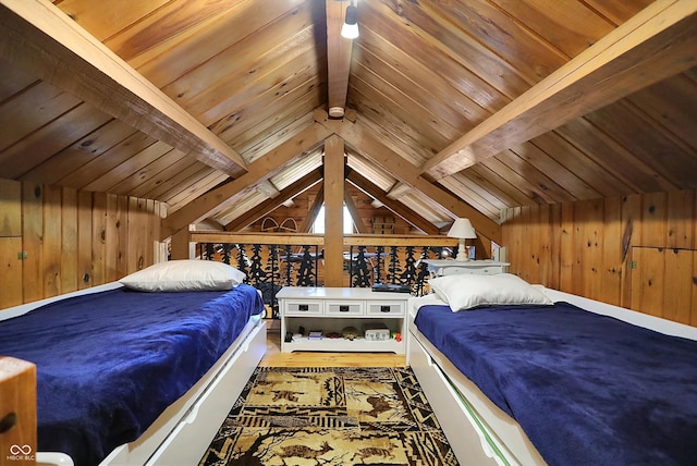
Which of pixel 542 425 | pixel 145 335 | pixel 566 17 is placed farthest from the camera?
pixel 145 335

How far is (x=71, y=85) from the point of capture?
127cm

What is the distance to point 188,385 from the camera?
1465 millimetres

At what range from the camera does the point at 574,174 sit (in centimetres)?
219

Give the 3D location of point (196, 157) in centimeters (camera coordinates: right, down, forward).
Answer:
(-103, -51, 253)

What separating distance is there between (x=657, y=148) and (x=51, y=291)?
314 centimetres

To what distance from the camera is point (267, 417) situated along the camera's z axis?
6.66 feet

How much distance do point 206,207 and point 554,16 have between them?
122 inches

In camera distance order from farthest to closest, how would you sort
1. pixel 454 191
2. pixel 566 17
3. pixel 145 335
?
pixel 454 191 → pixel 145 335 → pixel 566 17

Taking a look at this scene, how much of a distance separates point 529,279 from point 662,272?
126 cm

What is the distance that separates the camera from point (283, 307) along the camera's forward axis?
3.04m

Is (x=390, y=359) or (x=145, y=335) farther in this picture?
(x=390, y=359)

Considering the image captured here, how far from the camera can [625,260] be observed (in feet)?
6.71

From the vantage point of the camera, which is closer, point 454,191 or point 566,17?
point 566,17

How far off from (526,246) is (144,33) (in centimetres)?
298

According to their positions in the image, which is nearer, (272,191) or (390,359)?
(390,359)

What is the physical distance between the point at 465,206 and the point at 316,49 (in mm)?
2014

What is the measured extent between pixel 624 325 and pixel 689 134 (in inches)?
36.9

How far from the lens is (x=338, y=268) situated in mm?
3596

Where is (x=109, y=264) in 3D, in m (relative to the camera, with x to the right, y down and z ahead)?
(-1.71, 0.22, 2.67)

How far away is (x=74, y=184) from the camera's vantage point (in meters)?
2.23

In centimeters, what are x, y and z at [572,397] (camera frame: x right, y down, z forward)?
(64, 47, 106)

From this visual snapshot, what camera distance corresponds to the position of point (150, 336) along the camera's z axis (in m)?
1.53
